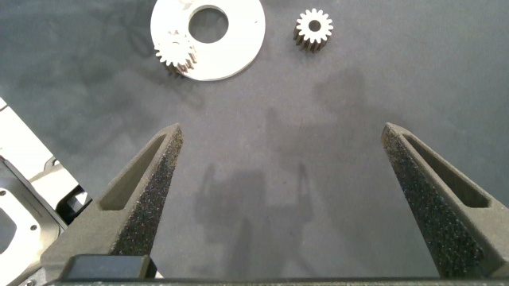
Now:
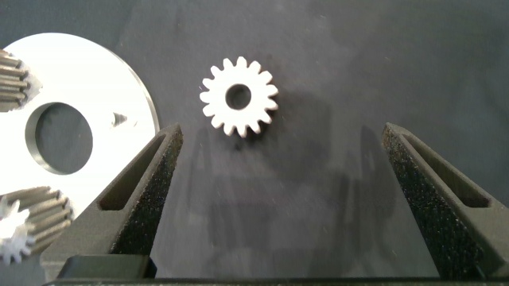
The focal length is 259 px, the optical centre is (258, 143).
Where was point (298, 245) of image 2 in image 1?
[316, 118]
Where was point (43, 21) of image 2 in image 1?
out of view
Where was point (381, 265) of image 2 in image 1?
[357, 139]
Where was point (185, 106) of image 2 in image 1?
[278, 31]
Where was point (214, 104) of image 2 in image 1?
[302, 25]
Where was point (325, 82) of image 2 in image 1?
[350, 40]
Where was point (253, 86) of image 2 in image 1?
[322, 23]
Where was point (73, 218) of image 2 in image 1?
[197, 66]
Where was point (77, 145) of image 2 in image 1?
[211, 32]
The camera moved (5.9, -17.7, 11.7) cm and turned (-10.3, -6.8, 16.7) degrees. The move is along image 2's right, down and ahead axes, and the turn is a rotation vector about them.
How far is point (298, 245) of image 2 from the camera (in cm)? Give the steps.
Same point in image 1: (316, 118)
Lens distortion: small
Without the rotation = (316, 118) rotated by (10.3, 6.8, -16.7) degrees = (334, 47)
Disparity in y = 47 - 245 = -198 px
Pixels from centre = 47 - 143 = -96 px
Depth = (focal length · move down - pixels from centre · move ahead) / disparity = (259 · (-17.7) - (-96) · 11.7) / (-198) = (-4584.3 - (-1123.2)) / (-198) = -3461.1 / (-198) = 17.5 cm
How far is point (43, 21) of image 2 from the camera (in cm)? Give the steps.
Same point in image 1: out of view, so can't triangulate
Depth by eye ≈ 17.4 cm
